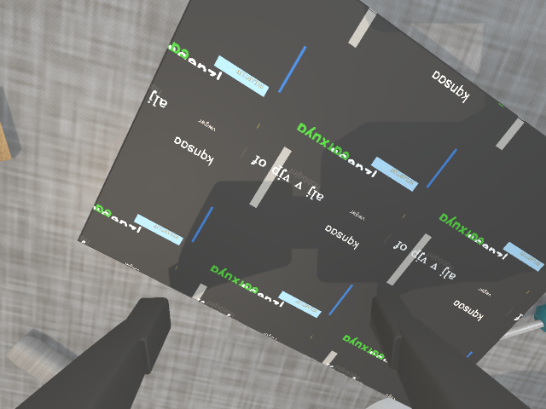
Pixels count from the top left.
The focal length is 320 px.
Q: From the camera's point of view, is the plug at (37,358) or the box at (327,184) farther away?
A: the plug
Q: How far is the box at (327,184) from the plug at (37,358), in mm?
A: 158 millimetres
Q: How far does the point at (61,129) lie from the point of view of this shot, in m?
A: 0.131 metres
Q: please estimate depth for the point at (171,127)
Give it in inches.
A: 4.1 inches
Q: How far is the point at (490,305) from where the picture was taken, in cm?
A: 12.6 centimetres
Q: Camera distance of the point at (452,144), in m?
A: 0.107 metres
